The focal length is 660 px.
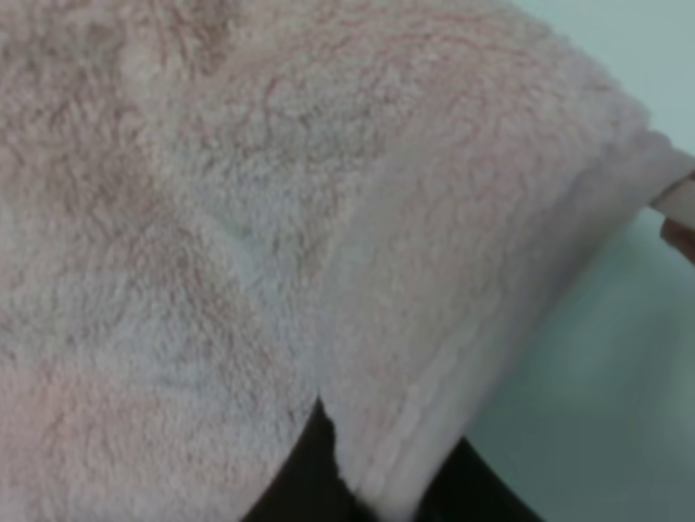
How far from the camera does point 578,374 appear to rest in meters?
0.182

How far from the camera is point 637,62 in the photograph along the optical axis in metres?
0.166

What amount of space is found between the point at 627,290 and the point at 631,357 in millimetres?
19

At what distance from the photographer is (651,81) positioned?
0.168 meters

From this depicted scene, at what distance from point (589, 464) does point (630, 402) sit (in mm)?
106

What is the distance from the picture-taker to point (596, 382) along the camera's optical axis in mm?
184

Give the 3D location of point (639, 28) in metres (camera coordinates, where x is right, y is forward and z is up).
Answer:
(0.071, 0.164, 0.057)

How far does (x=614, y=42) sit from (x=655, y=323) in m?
0.075

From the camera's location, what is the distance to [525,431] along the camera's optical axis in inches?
7.24

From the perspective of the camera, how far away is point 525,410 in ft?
0.598

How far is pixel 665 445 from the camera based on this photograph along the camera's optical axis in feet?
0.628

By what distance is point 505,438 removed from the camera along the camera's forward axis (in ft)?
0.602

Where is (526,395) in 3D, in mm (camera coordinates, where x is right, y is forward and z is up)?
(48, 181, -36)

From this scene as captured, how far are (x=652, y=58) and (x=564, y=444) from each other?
11.1cm

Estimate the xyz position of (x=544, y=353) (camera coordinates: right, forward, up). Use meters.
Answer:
(0.052, 0.179, -0.025)

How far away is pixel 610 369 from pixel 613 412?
1.3cm

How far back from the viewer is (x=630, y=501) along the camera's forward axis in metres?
0.084

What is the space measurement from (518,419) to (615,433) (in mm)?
29
